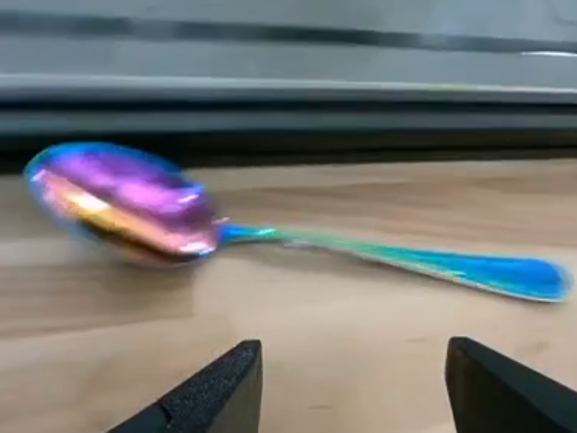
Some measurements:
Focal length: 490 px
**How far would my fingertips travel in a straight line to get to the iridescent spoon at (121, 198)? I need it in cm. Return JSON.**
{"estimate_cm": 7.6}

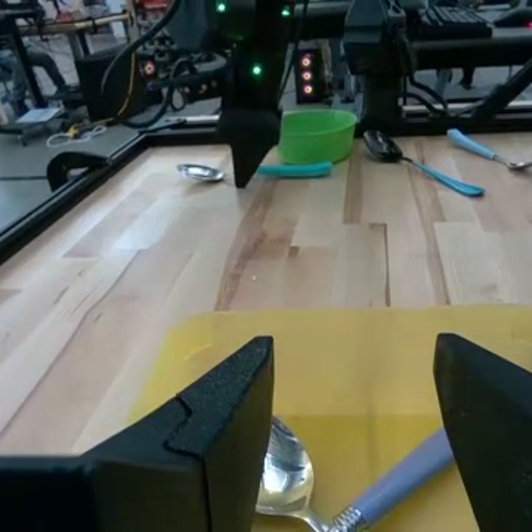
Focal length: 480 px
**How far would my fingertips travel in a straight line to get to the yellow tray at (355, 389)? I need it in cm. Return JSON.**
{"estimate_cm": 17.0}

